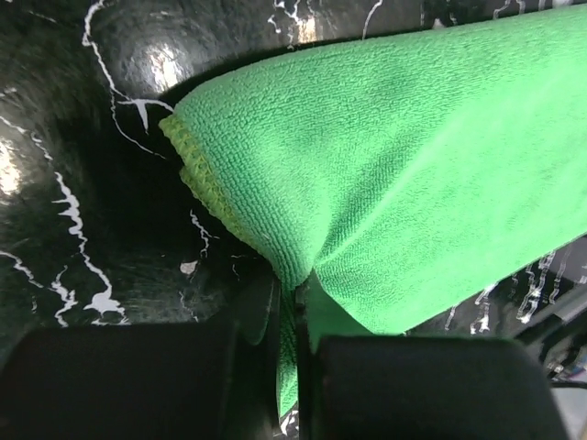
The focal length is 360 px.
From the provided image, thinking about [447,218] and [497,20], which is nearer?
[497,20]

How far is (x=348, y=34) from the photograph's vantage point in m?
0.127

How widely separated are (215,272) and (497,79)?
13.5 cm

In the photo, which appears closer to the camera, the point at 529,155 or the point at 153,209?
the point at 153,209

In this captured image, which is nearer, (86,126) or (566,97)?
(86,126)

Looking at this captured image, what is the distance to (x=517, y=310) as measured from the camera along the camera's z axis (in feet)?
0.983

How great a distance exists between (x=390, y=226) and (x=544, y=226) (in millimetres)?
127

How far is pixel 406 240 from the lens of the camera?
166 mm

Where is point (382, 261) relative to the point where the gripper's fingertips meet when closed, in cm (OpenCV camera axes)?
(4.2, -0.2, 1.5)

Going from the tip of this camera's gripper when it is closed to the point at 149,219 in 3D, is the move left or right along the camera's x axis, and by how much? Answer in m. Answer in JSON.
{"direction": "left", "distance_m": 0.047}

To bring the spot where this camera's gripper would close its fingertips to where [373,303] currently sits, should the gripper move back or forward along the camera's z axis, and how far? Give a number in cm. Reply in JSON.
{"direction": "forward", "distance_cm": 2.2}

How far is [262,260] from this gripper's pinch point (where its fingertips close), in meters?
0.012

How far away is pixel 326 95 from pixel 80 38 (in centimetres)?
7.0

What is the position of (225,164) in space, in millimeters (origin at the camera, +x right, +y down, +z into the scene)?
(-20, -17, 103)

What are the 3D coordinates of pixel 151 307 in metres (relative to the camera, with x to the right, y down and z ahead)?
(-0.054, 0.032, 0.135)

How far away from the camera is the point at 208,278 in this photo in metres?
0.142

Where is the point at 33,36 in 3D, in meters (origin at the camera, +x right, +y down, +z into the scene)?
(-0.065, -0.047, 0.088)

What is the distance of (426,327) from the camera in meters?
0.238

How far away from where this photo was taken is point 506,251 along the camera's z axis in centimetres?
20.8

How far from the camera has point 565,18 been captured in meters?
0.154

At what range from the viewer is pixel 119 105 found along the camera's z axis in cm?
10.3

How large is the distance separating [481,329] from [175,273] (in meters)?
0.250

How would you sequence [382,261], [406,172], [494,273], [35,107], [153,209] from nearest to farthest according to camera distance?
[35,107]
[153,209]
[406,172]
[382,261]
[494,273]

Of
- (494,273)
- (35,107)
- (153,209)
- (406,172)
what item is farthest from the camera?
(494,273)

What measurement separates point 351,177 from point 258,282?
5.1 cm

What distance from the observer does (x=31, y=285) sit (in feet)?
0.366

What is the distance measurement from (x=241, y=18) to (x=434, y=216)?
4.61 inches
